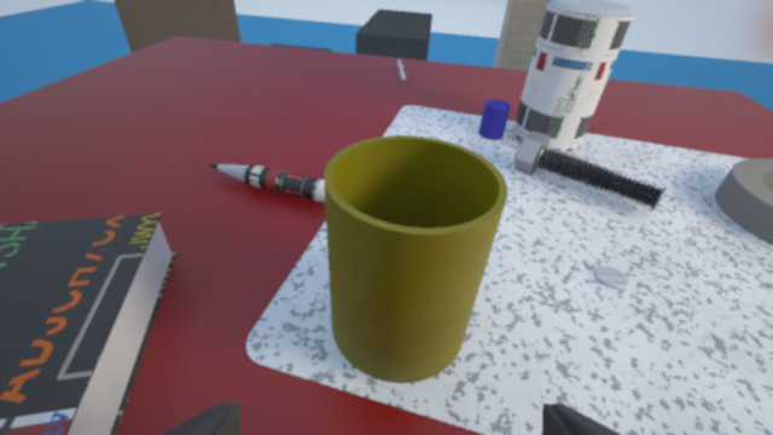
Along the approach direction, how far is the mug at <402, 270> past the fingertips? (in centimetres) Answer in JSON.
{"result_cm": 2.6}
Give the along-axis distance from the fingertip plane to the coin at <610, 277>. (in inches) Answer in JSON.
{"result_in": 5.0}
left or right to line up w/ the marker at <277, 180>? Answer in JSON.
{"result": "left"}
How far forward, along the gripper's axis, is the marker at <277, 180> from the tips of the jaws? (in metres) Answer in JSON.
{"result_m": 0.174}
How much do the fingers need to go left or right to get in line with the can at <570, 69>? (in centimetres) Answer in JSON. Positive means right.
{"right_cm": 14.8}
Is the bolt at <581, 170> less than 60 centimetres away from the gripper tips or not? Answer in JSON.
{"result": true}
